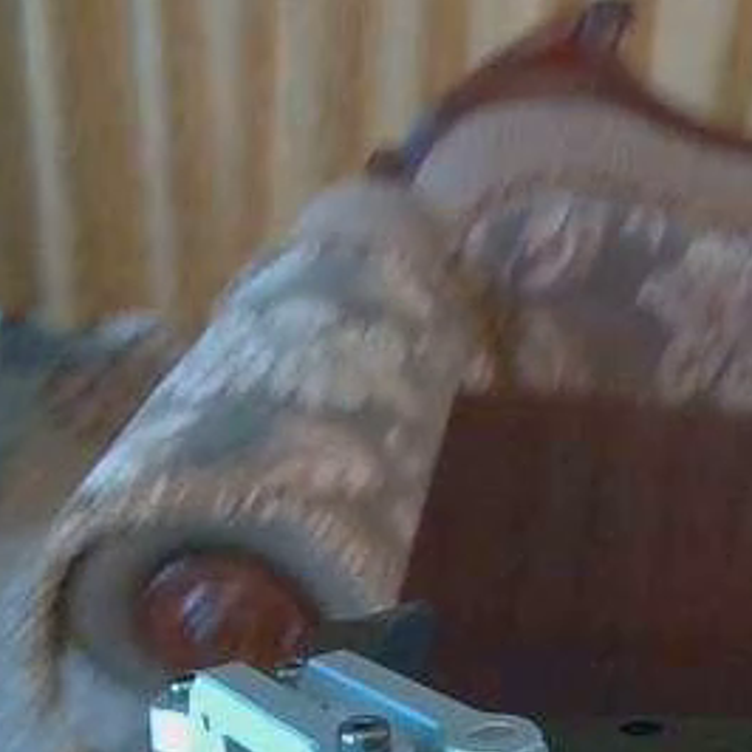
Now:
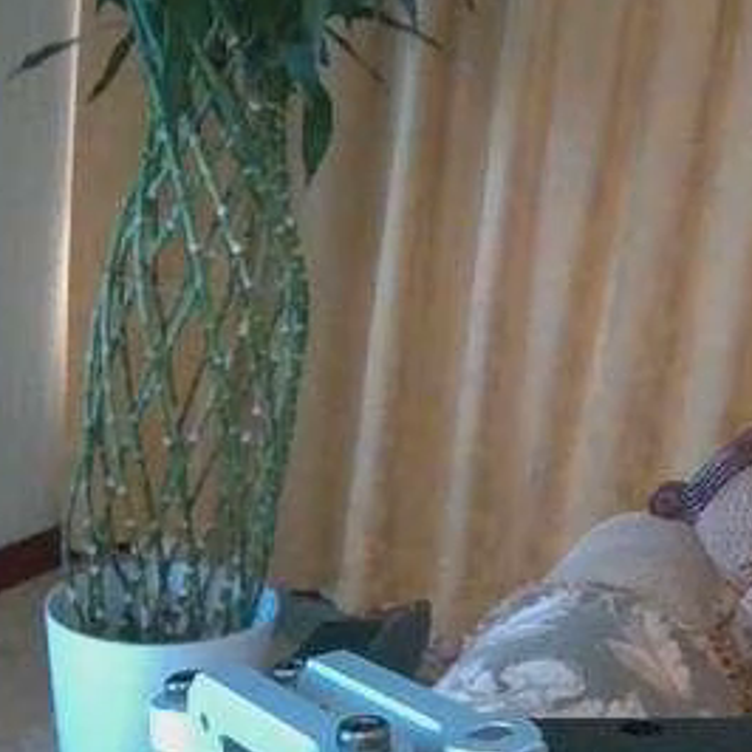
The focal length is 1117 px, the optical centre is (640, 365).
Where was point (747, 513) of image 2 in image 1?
[461, 164]
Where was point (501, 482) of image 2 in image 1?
[204, 176]
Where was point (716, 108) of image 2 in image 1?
out of view
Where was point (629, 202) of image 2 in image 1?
out of view
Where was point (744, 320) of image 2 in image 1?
out of view
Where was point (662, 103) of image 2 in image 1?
out of view
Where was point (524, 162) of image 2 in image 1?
out of view
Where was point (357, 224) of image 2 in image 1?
out of view
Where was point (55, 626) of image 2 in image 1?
out of view
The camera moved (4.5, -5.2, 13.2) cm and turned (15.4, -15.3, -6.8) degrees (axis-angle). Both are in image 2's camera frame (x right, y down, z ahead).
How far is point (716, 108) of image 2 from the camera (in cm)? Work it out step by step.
Same point in image 1: out of view, so can't triangulate
Depth by eye: about 203.5 cm
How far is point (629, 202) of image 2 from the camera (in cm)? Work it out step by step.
Same point in image 1: out of view, so can't triangulate
Depth by eye: about 210.2 cm
